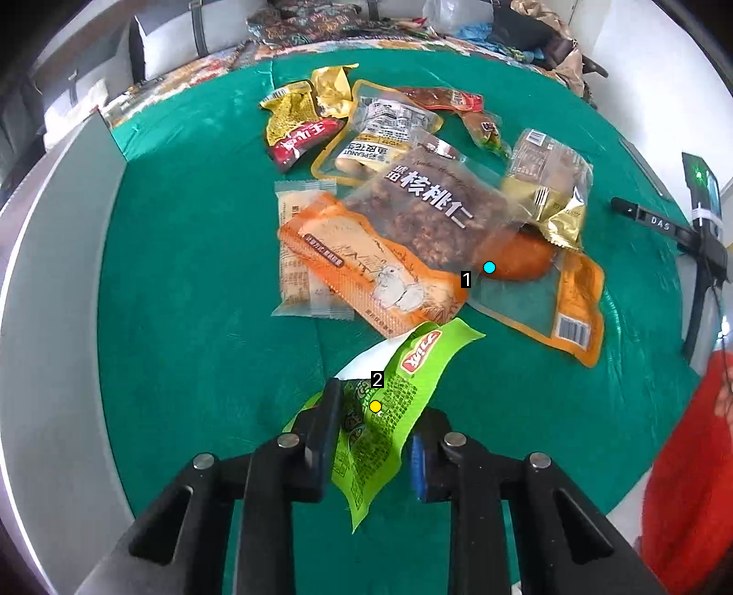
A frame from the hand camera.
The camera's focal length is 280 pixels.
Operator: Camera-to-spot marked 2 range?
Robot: Roughly 3.8 in from the viewpoint.
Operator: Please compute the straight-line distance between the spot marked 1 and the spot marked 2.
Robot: ~4.5 in
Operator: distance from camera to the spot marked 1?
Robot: Maybe 6.3 in.
